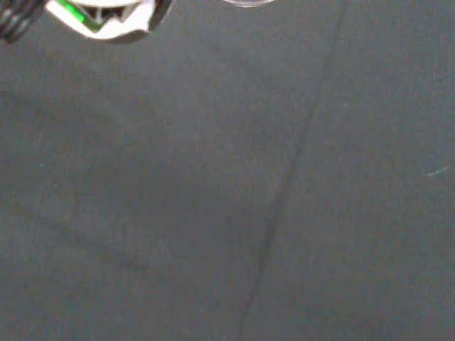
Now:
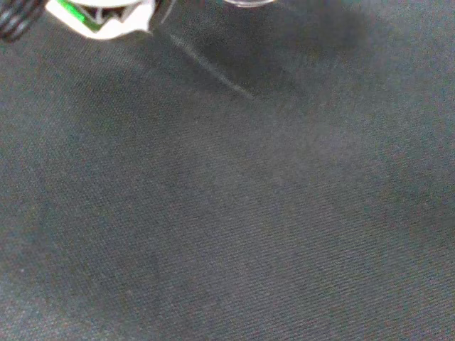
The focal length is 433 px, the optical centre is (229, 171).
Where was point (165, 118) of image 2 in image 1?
[134, 160]
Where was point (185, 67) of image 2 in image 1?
[146, 134]
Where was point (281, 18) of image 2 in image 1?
[195, 113]
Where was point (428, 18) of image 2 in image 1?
[268, 120]
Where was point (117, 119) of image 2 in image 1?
[112, 158]
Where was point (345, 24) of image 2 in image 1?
[226, 119]
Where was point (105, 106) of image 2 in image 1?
[106, 151]
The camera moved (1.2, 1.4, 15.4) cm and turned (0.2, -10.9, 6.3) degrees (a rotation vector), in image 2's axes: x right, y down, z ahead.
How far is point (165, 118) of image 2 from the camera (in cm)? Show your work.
Same point in image 1: (134, 160)
Lens distortion: small
With the camera's turn undone = (134, 160) rotated by (-0.2, 10.9, -6.3) degrees = (217, 168)
Shift in x = 217 - 165 = 52 px
Pixels from centre = 217 - 229 = -12 px
Depth = (focal length * move right - pixels from centre * move ahead) / shift = (433 * 1.2 - (-12) * 15.4) / 52 = (519.6 - (-184.8)) / 52 = 704.4 / 52 = 13.5 cm
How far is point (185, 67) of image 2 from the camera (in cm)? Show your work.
Same point in image 1: (146, 134)
Lens distortion: small
With the camera's turn undone = (146, 134) rotated by (-0.2, 10.9, -6.3) degrees = (226, 141)
Shift in y = 141 - 67 = 74 px
Pixels from centre = 141 - 171 = -30 px
Depth = (focal length * move down - pixels from centre * move ahead) / shift = (433 * 1.4 - (-30) * 15.4) / 74 = (606.2 - (-462)) / 74 = 1068.2 / 74 = 14.4 cm
